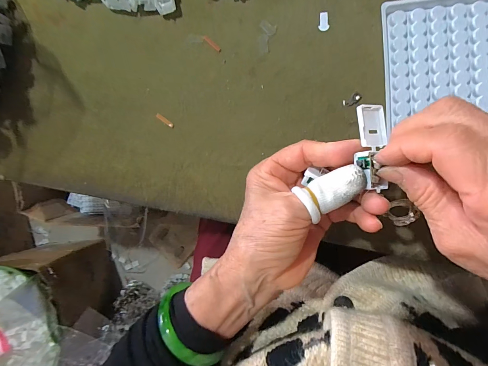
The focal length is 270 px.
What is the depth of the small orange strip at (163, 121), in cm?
26.8
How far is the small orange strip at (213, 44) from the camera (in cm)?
26.2
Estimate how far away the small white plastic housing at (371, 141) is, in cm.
17.3
